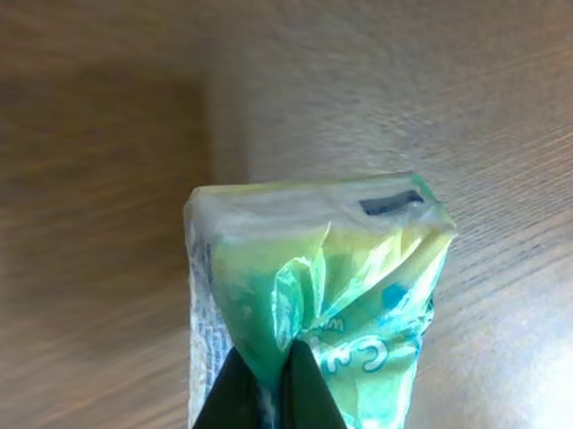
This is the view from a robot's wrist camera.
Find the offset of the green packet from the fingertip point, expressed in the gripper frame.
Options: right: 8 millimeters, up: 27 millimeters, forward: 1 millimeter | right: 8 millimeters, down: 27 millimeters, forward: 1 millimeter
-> right: 8 millimeters, up: 27 millimeters, forward: 1 millimeter
